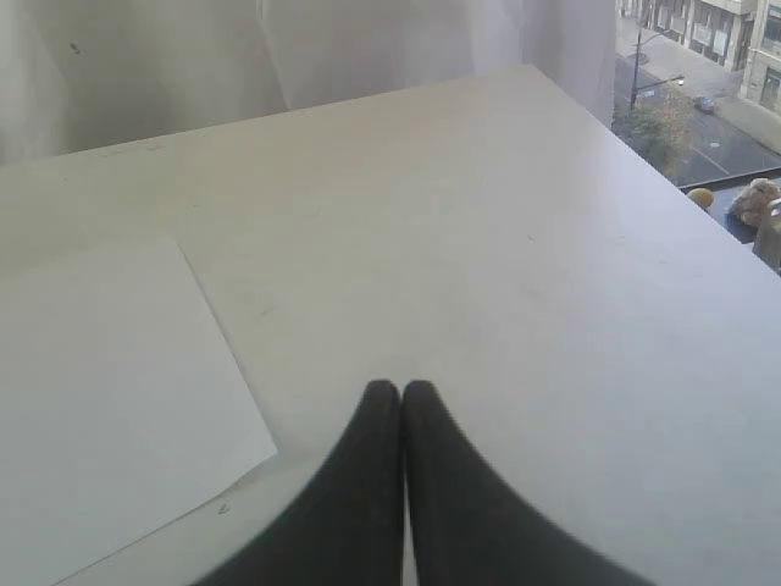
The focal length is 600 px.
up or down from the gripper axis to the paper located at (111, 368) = down
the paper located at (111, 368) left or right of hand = left
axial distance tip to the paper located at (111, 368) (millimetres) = 231
